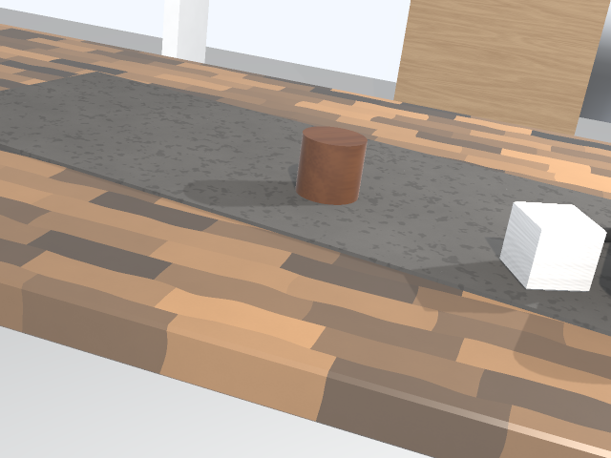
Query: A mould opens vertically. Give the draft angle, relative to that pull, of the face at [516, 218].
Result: ~0 deg.
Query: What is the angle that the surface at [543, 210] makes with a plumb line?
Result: ~90 deg.
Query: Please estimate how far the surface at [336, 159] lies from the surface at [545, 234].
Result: ~14.3 centimeters.
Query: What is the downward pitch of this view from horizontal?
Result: ~23 deg.
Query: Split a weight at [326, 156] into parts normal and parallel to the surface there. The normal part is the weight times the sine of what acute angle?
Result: ~0 deg.
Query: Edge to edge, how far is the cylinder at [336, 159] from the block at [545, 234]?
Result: ~10.6 centimeters.
